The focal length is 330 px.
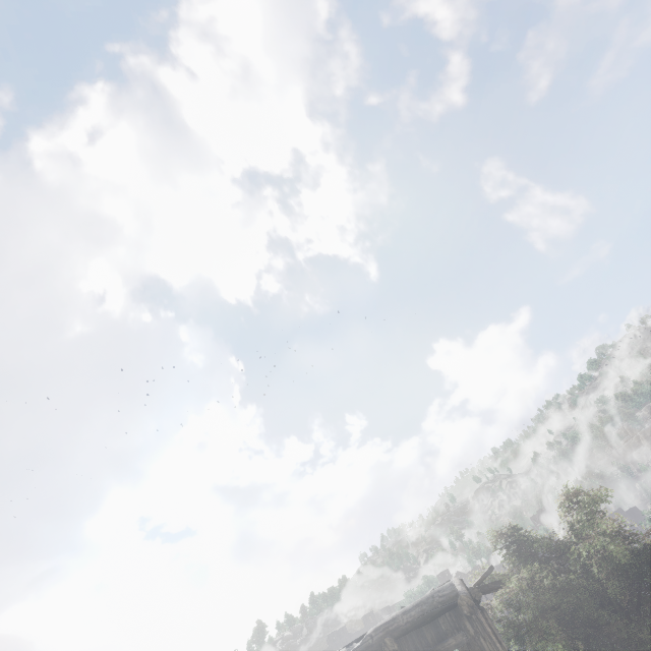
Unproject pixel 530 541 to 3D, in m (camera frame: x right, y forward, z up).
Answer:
(13.06, 20.73, -13.77)

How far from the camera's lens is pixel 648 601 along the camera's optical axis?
17.4 metres

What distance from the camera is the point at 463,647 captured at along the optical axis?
315 inches

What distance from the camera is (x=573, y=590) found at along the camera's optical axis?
16031 mm

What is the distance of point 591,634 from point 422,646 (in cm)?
1302

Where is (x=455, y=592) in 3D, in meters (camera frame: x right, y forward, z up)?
(3.46, 8.69, -7.13)

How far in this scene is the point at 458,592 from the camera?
28.6 ft

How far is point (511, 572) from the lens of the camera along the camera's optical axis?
63.9 ft

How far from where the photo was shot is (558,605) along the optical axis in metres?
15.2

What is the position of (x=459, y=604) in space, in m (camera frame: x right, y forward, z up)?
(3.48, 8.48, -7.27)

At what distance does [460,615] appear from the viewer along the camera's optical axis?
8.41 meters

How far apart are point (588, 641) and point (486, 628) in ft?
42.3

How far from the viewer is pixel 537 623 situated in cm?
1579

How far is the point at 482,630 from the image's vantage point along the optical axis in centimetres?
810
